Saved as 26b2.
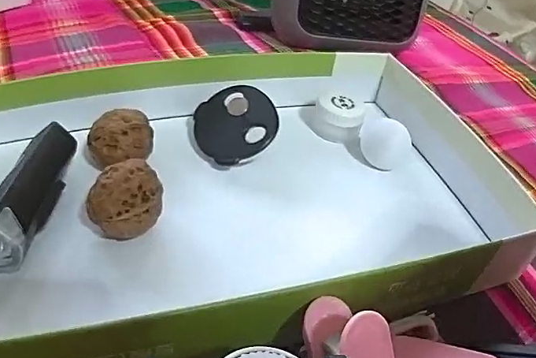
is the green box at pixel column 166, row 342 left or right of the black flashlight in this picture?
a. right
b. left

a.

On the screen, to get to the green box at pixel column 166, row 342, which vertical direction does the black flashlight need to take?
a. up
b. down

b.

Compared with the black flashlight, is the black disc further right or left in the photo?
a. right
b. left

a.

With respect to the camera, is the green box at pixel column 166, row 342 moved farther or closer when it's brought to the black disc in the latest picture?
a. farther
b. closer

a.

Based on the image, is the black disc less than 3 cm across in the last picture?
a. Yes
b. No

b.

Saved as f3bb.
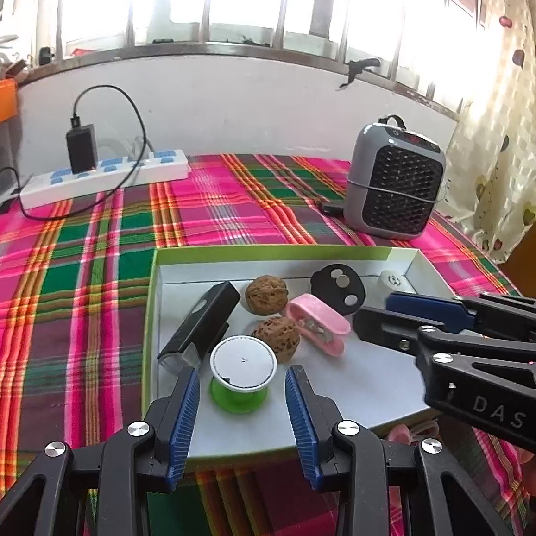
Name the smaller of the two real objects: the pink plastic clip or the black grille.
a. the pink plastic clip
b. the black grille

a.

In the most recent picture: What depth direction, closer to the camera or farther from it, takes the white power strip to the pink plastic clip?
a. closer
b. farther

a.

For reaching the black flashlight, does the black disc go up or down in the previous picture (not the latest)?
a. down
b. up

a.

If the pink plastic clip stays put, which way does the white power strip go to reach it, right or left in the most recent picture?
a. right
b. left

a.

